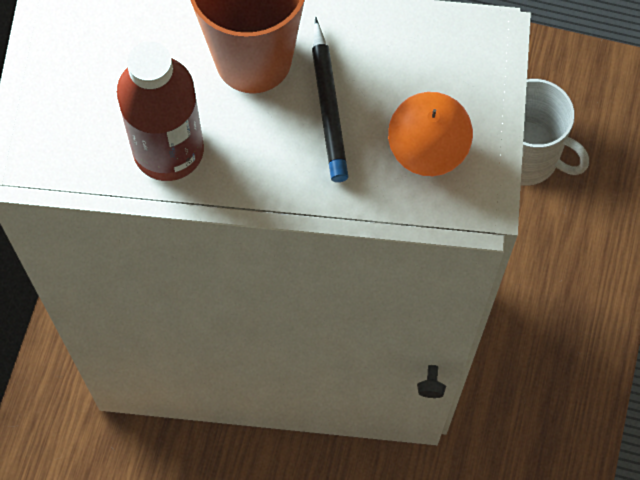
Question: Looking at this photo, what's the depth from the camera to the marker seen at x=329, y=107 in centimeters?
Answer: 111.4 centimeters

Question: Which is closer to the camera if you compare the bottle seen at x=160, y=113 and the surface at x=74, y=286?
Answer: the bottle seen at x=160, y=113

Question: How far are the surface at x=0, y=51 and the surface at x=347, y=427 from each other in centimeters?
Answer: 77.7 centimeters

